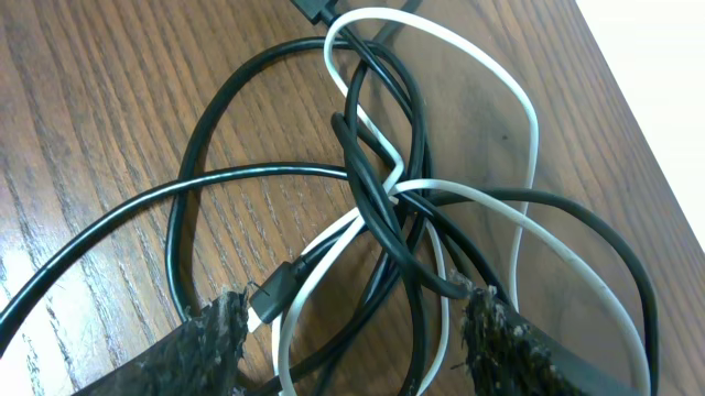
* **axial distance tip to the black plug near (275,292):** 2.9 cm
* **the black plug near (275,292) lateral displacement:** 2.6 cm to the left
